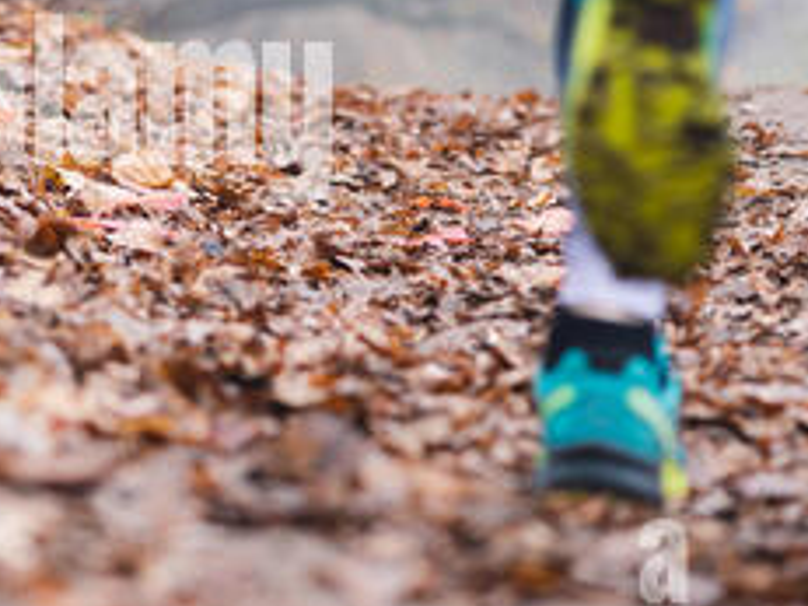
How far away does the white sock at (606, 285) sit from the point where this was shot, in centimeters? 134.0 centimeters.
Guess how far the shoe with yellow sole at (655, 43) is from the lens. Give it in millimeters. 1168 millimeters.
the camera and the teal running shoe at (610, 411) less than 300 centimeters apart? Yes.
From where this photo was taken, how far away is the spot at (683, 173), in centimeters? 115.8 centimeters.
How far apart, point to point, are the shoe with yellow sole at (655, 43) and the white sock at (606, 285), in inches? 8.9 inches.
